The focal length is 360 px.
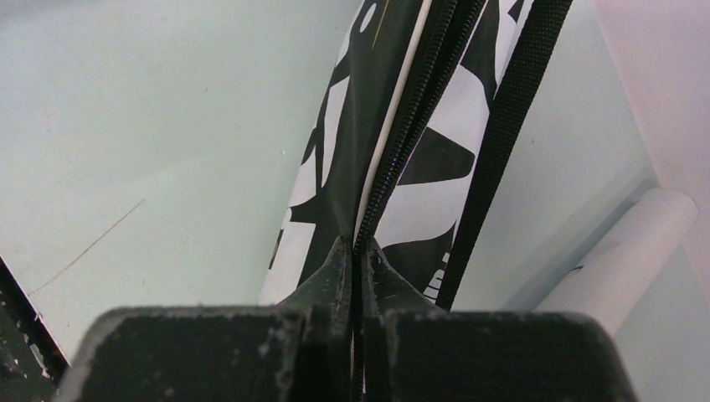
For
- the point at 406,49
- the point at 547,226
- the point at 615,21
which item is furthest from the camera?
the point at 615,21

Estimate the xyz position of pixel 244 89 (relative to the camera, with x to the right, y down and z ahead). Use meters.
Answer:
(-0.084, -0.083, 0.264)

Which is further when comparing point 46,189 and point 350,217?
point 46,189

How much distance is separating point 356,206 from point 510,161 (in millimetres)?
316

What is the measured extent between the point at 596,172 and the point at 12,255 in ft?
1.895

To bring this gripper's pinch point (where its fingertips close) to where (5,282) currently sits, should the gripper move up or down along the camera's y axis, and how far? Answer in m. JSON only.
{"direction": "down", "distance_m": 0.026}

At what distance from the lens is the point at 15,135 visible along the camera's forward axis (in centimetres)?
20.0

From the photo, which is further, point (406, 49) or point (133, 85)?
point (133, 85)

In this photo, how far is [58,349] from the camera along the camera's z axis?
198mm

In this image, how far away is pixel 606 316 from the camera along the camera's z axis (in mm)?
339

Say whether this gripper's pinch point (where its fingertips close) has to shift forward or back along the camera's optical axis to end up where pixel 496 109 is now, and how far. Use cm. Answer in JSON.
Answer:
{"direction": "forward", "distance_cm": 2.4}

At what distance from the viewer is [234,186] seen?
0.253m

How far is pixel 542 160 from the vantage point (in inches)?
16.50

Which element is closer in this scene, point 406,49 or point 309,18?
point 406,49

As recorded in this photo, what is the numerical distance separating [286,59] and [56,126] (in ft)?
0.515

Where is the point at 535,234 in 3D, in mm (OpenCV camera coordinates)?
(196, 37, 397)

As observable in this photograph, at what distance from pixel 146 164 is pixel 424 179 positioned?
179 millimetres

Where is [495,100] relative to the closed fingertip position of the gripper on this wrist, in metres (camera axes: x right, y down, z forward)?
(0.066, -0.066, 0.022)

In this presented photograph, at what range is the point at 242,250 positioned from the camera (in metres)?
0.250

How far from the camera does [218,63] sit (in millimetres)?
258

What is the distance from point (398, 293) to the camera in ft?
0.284

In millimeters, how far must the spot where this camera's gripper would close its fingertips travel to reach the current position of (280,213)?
130

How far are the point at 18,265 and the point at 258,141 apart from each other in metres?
0.154

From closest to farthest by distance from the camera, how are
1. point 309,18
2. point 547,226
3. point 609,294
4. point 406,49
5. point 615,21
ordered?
1. point 406,49
2. point 309,18
3. point 609,294
4. point 547,226
5. point 615,21

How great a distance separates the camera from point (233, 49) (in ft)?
0.865

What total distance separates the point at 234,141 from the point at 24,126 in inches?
4.53

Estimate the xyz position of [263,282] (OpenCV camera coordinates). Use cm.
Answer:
(-6.7, 5.7, 25.3)
